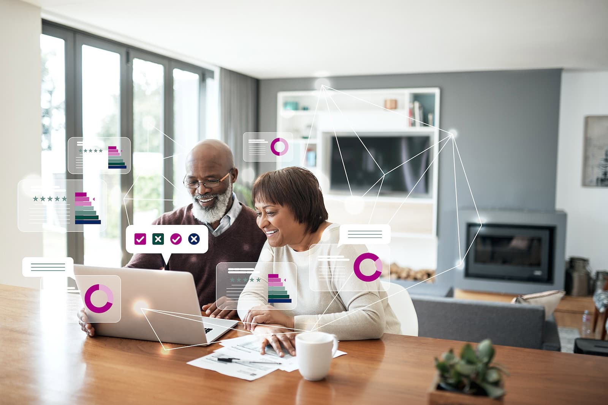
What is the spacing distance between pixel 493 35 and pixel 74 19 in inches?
120

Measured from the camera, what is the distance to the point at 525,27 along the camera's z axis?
362cm

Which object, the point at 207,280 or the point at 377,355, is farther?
the point at 207,280

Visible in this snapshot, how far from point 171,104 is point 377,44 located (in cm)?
196

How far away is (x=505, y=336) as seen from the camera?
2.54 meters

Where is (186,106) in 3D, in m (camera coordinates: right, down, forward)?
(-1.18, -0.97, 5.15)

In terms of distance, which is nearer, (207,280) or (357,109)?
(207,280)

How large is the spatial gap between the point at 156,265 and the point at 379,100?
431 cm

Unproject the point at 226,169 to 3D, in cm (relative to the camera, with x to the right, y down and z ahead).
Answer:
(-29, -12, 194)

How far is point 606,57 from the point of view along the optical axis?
4.61 meters

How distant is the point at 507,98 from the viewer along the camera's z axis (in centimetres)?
531

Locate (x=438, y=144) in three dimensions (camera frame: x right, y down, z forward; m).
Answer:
(1.44, -0.62, 5.50)

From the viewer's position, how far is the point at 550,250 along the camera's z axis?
5004 millimetres

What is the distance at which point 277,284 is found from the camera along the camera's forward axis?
5.05 ft

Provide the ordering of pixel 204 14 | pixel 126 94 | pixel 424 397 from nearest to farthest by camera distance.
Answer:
pixel 424 397 → pixel 204 14 → pixel 126 94

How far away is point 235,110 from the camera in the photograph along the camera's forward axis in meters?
5.69

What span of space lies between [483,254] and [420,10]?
113 inches

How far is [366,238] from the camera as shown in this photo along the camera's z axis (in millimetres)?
1472

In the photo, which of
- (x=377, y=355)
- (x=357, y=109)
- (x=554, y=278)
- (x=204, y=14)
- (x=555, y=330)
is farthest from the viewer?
(x=357, y=109)

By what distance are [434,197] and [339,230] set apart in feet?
13.7

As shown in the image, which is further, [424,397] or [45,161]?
[45,161]

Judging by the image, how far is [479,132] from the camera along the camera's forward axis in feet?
17.8

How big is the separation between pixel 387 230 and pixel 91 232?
3025 mm
